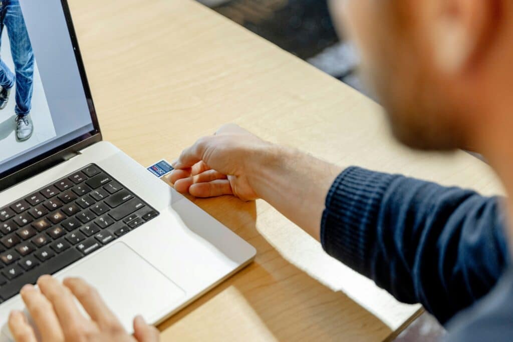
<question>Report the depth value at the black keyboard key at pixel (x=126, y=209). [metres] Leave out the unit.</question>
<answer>1.031</answer>
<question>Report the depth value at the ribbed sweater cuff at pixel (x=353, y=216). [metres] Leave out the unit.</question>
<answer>0.989</answer>
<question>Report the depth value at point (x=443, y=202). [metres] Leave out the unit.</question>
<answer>0.964</answer>
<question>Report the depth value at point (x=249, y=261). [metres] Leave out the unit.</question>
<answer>1.008</answer>
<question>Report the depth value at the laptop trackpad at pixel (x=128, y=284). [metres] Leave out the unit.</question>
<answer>0.960</answer>
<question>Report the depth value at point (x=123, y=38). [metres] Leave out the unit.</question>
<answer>1.361</answer>
